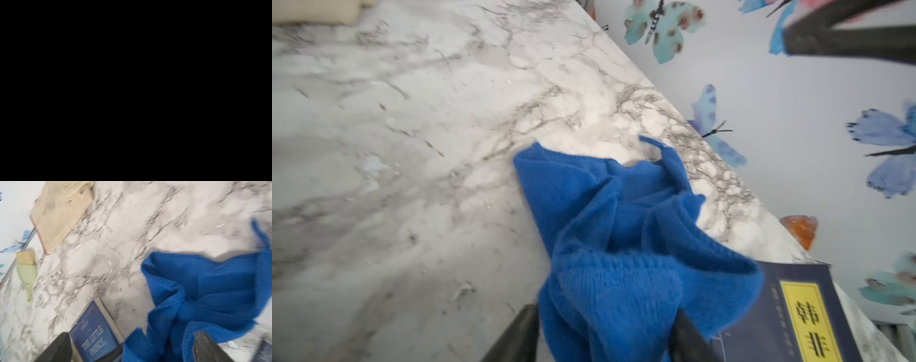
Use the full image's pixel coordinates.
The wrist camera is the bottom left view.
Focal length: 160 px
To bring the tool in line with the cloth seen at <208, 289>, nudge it right.
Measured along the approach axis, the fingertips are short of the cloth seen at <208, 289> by 0.107 meters.
